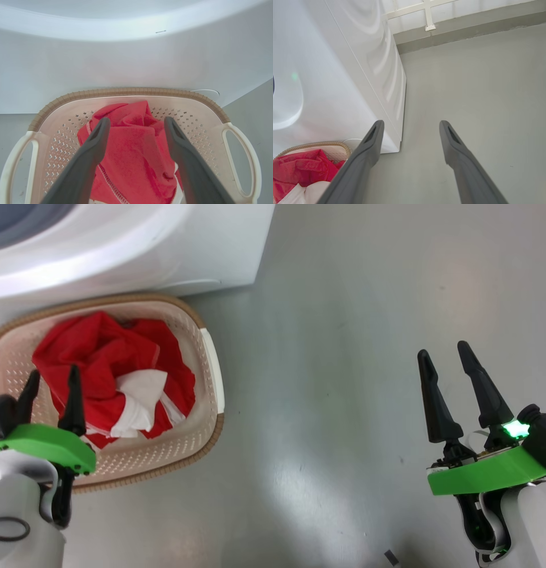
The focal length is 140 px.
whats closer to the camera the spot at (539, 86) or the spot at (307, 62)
spot at (307, 62)
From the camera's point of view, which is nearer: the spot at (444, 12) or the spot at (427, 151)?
spot at (427, 151)
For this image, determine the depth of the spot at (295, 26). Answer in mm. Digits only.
179
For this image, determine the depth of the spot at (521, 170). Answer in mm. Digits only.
352
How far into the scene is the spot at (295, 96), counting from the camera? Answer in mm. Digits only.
300
